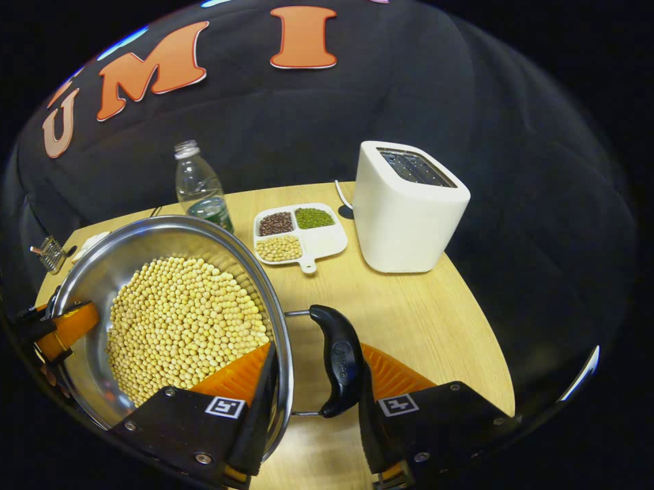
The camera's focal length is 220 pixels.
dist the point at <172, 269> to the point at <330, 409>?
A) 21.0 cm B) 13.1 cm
A)
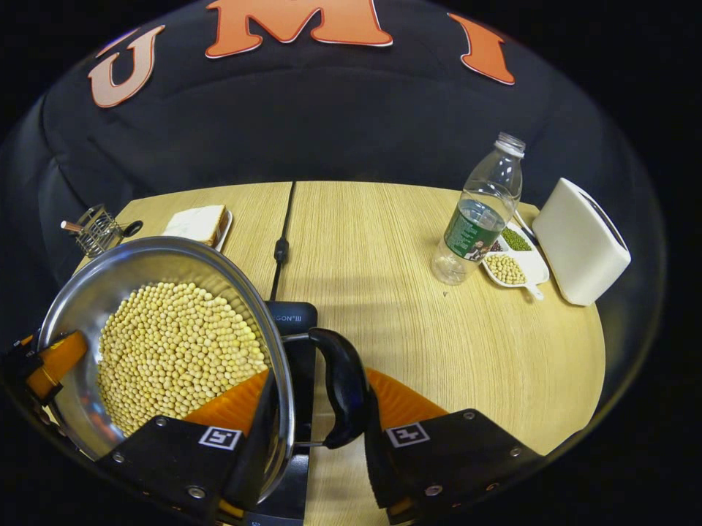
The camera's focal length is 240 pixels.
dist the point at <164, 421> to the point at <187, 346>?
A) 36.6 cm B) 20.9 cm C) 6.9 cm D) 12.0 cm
D)
